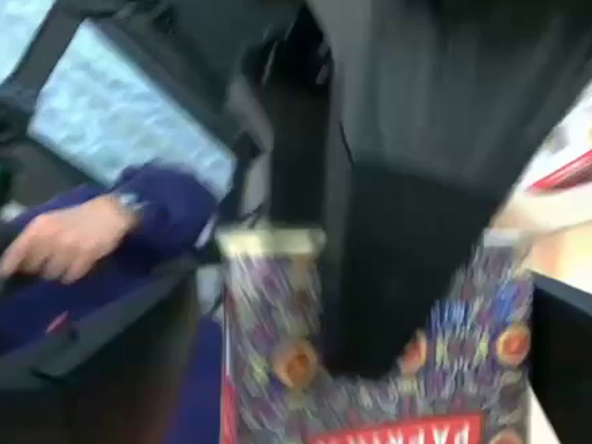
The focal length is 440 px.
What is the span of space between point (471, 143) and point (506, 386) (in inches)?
1.93

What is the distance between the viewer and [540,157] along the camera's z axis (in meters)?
0.396

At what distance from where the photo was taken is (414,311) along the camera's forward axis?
0.226 ft

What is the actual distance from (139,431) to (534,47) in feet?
0.303

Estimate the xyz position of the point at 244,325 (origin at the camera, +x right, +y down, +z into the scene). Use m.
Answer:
(-0.009, 0.018, 0.077)

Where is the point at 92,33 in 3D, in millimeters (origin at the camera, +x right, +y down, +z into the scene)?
(-1140, -1061, 2484)

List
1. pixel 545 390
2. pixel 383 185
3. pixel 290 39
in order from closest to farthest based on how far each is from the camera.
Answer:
pixel 383 185 → pixel 545 390 → pixel 290 39

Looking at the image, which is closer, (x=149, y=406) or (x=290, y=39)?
(x=149, y=406)

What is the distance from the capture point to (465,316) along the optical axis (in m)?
0.077

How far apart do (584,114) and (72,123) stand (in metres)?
2.235

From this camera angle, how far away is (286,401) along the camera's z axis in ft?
0.252

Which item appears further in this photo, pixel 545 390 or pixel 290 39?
pixel 290 39

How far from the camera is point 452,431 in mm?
81

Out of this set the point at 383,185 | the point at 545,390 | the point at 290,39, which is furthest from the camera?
the point at 290,39

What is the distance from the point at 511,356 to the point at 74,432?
0.245 feet

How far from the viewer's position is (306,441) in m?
0.077

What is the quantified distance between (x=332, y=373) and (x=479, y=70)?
0.177ft

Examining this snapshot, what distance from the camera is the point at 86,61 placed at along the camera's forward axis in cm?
237.1

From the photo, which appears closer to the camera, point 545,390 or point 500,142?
point 500,142

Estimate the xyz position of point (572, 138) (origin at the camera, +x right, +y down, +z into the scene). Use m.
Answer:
(0.243, -0.074, 0.372)

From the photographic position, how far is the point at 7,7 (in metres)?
2.113

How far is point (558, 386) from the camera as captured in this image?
0.082 meters

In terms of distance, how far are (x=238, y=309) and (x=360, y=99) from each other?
0.041 metres
